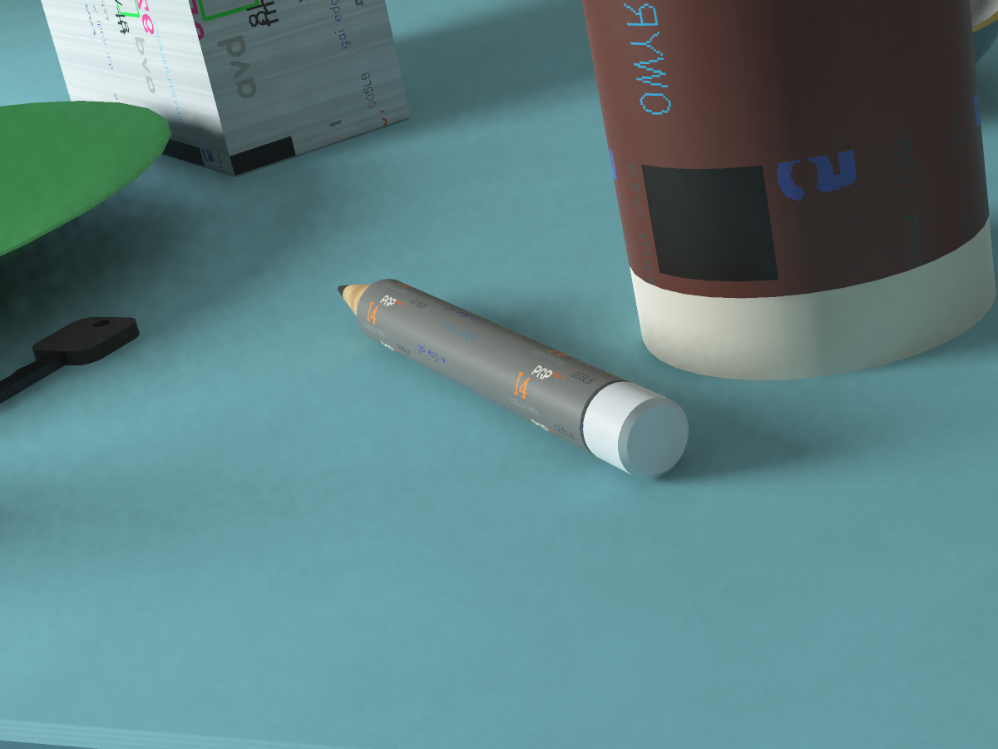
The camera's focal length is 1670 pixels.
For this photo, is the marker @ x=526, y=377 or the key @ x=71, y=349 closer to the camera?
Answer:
Between the marker @ x=526, y=377 and the key @ x=71, y=349, the one closer to the camera is the marker.
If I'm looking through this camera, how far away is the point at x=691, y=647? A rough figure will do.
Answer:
Relative to the camera, the point at x=691, y=647 sits at a depth of 0.21m.
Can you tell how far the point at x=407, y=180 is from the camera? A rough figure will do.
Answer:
Relative to the camera, the point at x=407, y=180 sits at a depth of 0.45m.
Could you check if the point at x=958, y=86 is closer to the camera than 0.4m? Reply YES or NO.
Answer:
YES.
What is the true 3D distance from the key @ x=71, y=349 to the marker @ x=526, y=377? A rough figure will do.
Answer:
The distance of the key @ x=71, y=349 from the marker @ x=526, y=377 is about 0.13m.
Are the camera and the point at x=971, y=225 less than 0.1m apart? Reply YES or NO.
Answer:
NO.
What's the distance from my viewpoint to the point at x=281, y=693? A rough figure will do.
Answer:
The photo places the point at x=281, y=693 at a depth of 0.22m.
